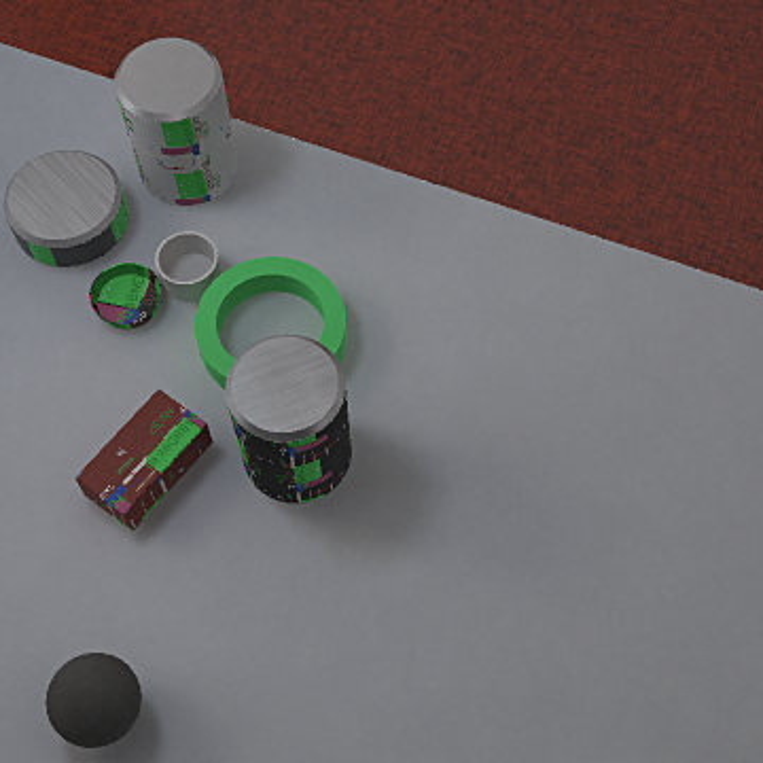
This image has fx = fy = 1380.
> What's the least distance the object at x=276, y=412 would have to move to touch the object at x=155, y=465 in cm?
2
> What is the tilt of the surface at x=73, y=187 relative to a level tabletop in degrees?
0
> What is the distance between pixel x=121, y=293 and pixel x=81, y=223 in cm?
6
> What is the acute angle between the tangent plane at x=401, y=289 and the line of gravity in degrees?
90
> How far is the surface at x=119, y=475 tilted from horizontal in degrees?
0
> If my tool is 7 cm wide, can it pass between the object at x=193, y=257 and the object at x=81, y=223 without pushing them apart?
no
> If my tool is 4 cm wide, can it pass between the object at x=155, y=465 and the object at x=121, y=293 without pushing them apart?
yes
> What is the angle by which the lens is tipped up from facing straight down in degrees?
27
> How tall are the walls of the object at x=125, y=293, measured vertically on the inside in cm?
1
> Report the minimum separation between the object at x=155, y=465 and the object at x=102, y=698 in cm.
9
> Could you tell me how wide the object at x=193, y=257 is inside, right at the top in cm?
4
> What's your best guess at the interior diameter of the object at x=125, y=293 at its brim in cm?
5
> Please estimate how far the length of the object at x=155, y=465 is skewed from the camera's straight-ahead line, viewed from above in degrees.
40
